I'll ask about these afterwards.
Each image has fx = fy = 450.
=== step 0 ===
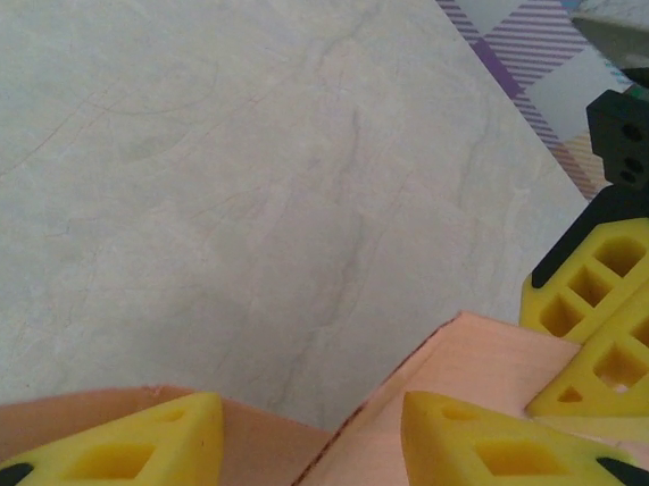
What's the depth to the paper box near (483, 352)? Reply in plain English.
Looks like 10.3 centimeters.
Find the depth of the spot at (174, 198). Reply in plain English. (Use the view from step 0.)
Somewhere near 25.8 centimeters.
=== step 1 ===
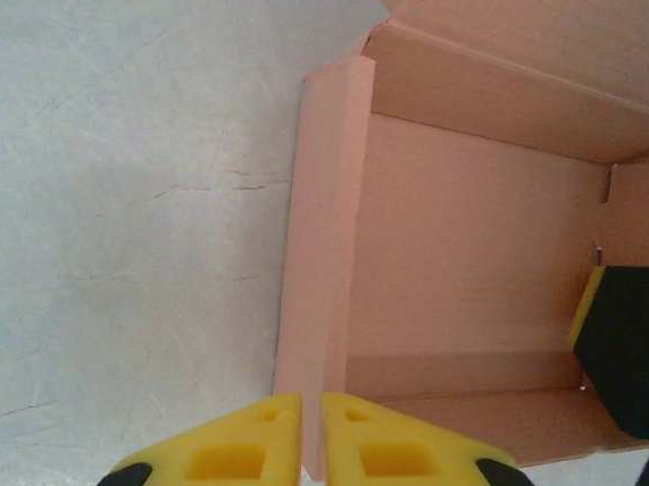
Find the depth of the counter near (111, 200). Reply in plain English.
Maybe 11.8 centimeters.
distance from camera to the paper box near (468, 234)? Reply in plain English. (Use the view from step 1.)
15.6 centimeters or so.
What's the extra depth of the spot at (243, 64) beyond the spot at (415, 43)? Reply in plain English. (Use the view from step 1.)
My estimate is 2.5 centimeters.
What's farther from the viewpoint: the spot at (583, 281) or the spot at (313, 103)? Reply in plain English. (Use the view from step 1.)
I'd go with the spot at (583, 281).
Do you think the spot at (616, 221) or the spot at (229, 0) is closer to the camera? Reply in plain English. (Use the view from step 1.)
The closer one is the spot at (229, 0).
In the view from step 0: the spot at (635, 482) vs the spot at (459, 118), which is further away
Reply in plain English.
The more distant is the spot at (459, 118).
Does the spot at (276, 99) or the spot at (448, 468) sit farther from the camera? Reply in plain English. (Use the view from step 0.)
The spot at (276, 99) lies farther out.
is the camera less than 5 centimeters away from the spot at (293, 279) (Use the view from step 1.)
No
